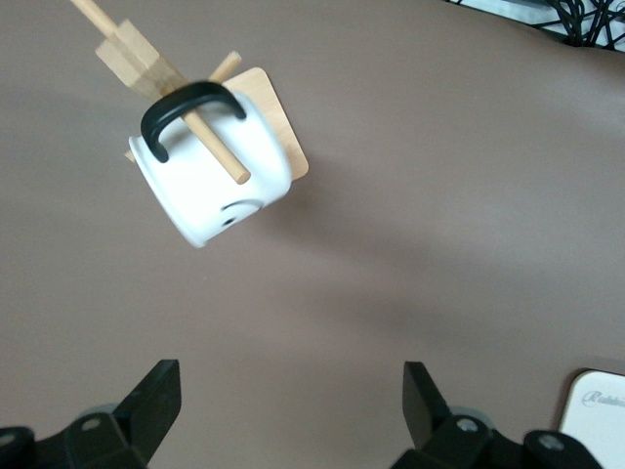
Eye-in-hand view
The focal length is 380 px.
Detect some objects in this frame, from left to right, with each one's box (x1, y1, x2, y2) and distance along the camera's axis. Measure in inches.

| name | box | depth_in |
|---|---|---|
| wooden mug rack | [71, 0, 309, 185] | 7.9 |
| white mug | [129, 82, 291, 247] | 10.0 |

